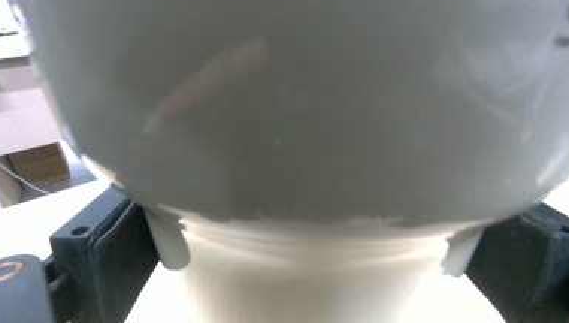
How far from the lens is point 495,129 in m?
0.046

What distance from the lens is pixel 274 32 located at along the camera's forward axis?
3.8 centimetres

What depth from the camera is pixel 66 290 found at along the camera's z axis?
63 millimetres

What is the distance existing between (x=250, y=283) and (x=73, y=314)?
0.037 meters

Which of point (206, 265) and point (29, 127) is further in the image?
point (29, 127)

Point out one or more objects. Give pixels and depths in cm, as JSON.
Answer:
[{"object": "tumbler", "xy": [296, 111], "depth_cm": 4.3}]

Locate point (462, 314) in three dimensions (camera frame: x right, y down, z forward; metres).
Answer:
(0.114, 0.098, 0.211)

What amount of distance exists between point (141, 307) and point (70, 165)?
6.515 ft

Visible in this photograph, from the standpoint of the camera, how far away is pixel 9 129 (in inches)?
49.24

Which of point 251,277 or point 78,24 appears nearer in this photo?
point 78,24

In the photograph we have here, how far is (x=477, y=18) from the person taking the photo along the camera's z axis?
38mm

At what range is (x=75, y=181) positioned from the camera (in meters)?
1.683

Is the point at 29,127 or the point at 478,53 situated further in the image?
the point at 29,127

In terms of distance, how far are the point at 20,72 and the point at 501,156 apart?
1570 mm

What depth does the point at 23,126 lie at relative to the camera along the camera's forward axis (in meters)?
1.269

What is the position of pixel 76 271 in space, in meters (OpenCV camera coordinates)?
(-0.042, 0.022, 0.064)

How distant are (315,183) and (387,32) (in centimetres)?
2.2

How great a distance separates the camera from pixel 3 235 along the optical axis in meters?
0.305
